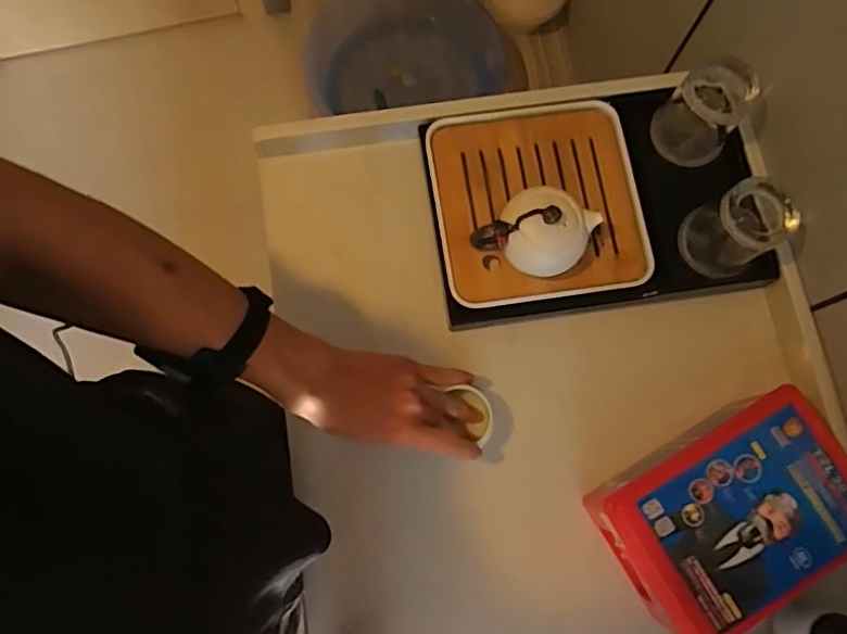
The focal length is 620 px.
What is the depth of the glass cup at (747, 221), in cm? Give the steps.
Edge pixels: (685, 262), (785, 194)
Actual size ≈ 11.6 cm
Apparent size = √((785 - 685)² + (262 - 194)²) = 121 px
Distance from the camera = focal length · actual size / apparent size = 620 · 11.6 / 121 = 59.4 cm
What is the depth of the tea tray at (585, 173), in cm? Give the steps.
Edge pixels: (433, 218), (751, 173)
Actual size ≈ 32.7 cm
Apparent size = √((751 - 433)² + (218 - 173)²) = 321 px
Distance from the camera = focal length · actual size / apparent size = 620 · 32.7 / 321 = 63.2 cm
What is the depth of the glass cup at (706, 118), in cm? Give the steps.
Edge pixels: (749, 65), (662, 157)
Actual size ≈ 12.6 cm
Apparent size = √((749 - 662)² + (157 - 65)²) = 127 px
Distance from the camera = focal length · actual size / apparent size = 620 · 12.6 / 127 = 61.5 cm
